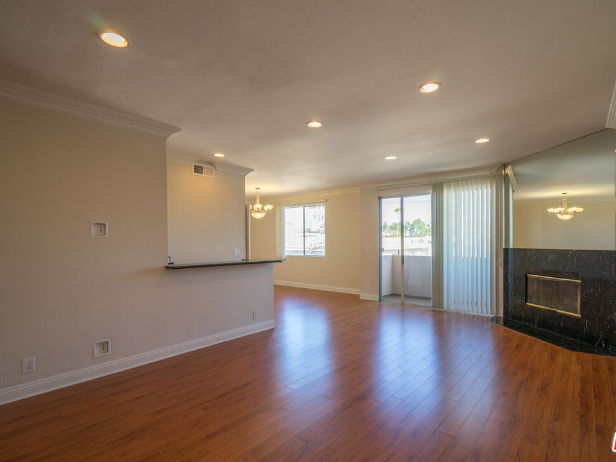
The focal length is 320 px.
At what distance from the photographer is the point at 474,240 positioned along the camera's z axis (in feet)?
18.3

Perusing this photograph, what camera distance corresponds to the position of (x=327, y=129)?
3643mm

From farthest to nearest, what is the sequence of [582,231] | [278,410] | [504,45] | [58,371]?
1. [582,231]
2. [58,371]
3. [278,410]
4. [504,45]

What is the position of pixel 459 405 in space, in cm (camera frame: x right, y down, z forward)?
(120, 138, 250)

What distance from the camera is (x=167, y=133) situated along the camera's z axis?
3.70 meters

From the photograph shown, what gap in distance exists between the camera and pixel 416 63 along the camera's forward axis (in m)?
2.25

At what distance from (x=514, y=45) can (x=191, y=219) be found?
4.52 metres

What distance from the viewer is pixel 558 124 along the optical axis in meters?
3.42

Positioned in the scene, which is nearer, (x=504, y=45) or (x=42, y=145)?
(x=504, y=45)

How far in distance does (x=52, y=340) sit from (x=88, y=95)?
2.18 metres

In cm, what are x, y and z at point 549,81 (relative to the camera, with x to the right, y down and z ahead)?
(189, -117, 245)

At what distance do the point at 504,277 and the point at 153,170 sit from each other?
5.47 meters

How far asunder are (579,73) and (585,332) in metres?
3.29

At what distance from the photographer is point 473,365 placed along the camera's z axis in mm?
3306

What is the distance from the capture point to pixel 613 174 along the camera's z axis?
3.45 metres

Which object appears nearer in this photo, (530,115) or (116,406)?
(116,406)

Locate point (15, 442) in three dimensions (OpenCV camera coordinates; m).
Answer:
(-1.91, 1.38, 2.17)

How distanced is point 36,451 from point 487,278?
5903mm

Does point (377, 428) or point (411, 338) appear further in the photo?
point (411, 338)

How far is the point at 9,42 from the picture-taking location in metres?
2.10

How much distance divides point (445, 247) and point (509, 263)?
1069 millimetres

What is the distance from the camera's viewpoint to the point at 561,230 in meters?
4.18

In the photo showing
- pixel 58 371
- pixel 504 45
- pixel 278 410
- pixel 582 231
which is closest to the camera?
pixel 504 45
